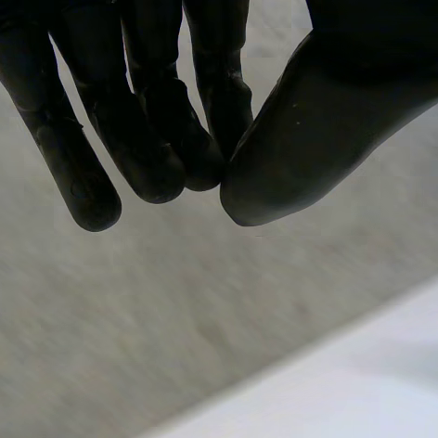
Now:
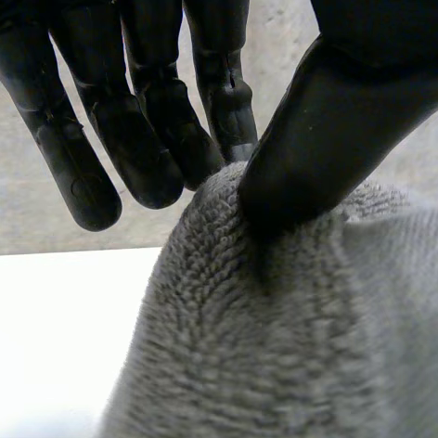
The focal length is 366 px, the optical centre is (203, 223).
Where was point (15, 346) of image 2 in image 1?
out of view
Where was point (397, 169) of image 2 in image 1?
[357, 241]
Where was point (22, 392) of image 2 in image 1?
out of view
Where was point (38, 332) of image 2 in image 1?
out of view
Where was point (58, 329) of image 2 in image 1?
out of view
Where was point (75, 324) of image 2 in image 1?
out of view
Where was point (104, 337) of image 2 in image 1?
out of view
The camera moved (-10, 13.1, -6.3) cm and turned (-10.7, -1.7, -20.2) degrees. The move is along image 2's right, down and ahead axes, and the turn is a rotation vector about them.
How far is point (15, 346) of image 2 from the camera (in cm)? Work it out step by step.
Same point in image 1: out of view, so can't triangulate
Estimated depth ≈ 34.0 cm
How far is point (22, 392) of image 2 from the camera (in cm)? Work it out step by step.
Same point in image 1: out of view, so can't triangulate
Estimated depth ≈ 28.2 cm
